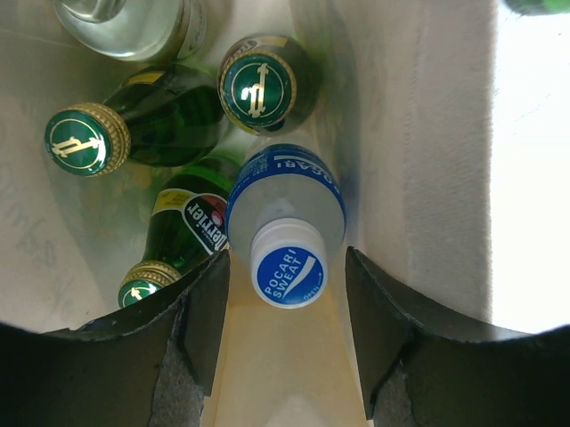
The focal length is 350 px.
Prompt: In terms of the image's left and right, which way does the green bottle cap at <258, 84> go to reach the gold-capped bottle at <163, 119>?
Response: left

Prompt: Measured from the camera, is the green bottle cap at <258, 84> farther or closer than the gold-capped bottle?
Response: closer

